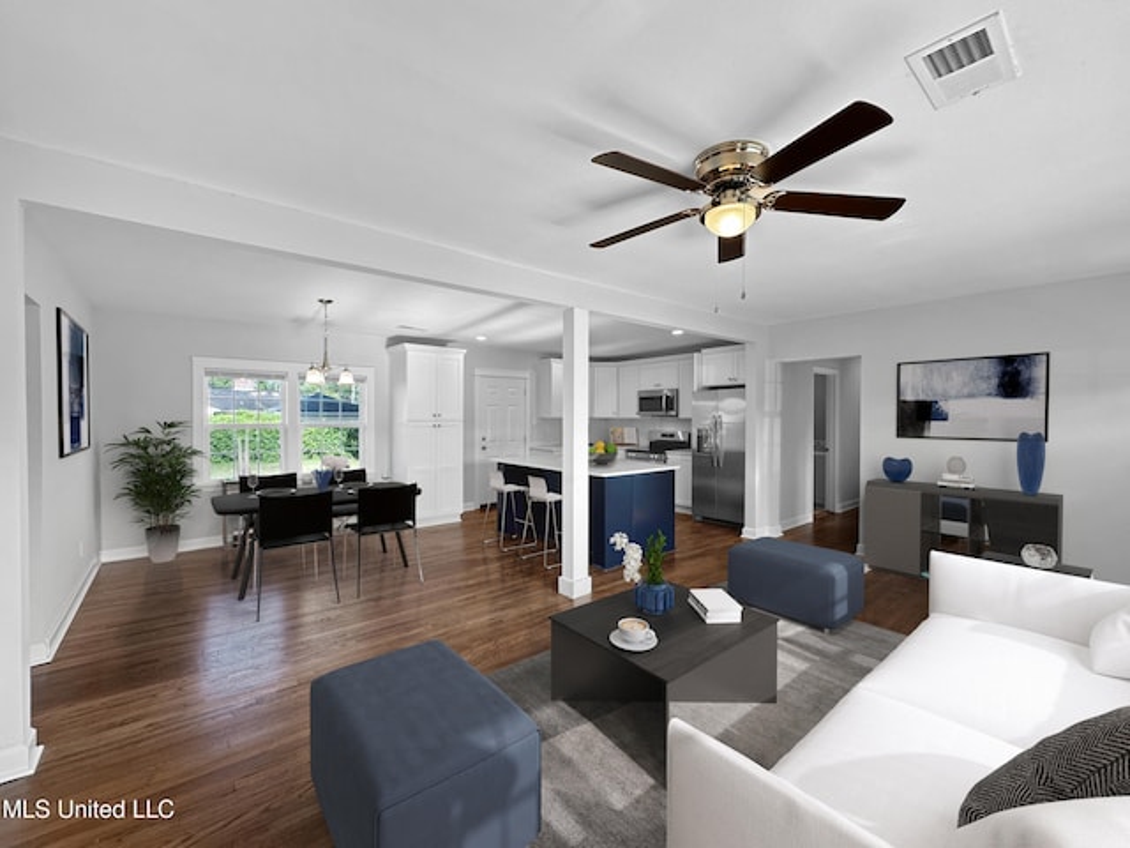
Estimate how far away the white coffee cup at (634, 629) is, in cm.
217.6
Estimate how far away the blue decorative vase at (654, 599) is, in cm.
249.0
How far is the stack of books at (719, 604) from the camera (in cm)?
240.8
